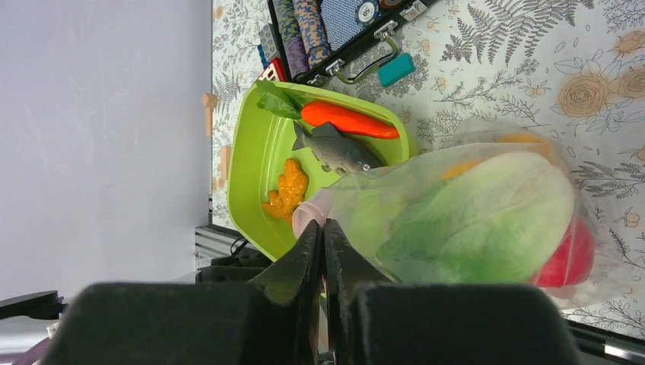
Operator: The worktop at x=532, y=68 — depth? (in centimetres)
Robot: 35.9 cm.
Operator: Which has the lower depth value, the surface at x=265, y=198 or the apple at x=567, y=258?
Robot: The apple at x=567, y=258.
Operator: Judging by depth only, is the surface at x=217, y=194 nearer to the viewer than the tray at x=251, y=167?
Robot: No.
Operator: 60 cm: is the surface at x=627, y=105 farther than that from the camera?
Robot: No.
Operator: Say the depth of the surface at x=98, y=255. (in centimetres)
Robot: 72.1 cm.
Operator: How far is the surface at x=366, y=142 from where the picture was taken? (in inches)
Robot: 19.8 in.
